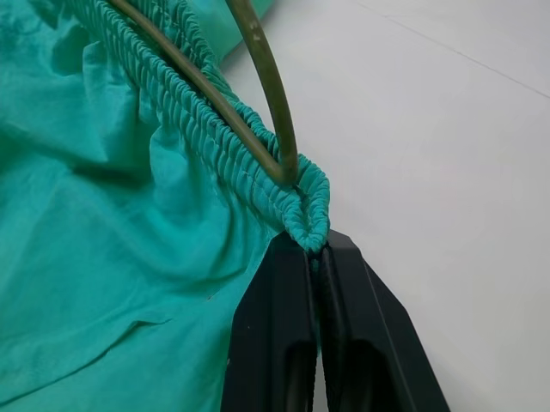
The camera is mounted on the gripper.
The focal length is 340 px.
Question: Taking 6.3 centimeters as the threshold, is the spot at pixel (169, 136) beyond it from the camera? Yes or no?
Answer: yes

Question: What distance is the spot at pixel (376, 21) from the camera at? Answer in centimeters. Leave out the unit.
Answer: 31.3

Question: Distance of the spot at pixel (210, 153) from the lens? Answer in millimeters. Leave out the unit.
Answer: 103

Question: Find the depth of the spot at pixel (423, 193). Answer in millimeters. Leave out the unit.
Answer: 217

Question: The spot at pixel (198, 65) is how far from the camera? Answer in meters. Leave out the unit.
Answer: 0.107

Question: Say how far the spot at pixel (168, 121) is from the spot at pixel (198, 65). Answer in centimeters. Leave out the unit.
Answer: 2.2

